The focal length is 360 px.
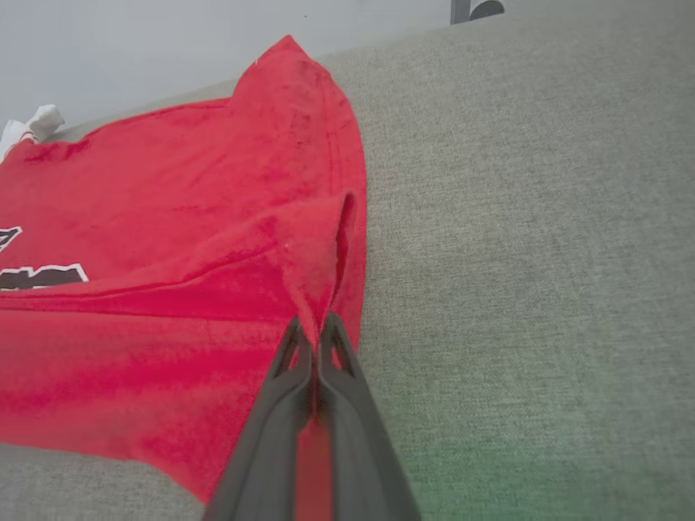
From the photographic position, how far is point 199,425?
0.123 m

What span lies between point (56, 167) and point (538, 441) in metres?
0.324

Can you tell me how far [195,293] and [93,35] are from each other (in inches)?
18.21

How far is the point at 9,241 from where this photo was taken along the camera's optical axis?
19.9 cm

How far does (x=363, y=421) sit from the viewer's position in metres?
0.065

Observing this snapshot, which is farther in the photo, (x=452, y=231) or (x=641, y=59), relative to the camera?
(x=641, y=59)

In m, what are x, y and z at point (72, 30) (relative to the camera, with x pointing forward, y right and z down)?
(0.390, -0.332, -0.280)

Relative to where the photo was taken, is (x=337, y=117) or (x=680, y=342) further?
(x=337, y=117)

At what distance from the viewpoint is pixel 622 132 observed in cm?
17.3

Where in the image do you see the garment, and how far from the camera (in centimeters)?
[137, 239], 17.4 centimeters

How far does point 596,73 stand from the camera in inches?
7.87

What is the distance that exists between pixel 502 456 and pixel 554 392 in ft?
0.089

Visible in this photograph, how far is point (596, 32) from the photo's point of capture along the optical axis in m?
0.224

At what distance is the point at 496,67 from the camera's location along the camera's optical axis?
21.8 cm

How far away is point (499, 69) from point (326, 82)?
101 mm

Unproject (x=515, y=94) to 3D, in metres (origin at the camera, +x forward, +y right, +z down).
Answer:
(0.200, 0.090, -0.089)

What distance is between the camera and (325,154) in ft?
0.602

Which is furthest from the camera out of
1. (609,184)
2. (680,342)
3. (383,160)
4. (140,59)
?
(140,59)
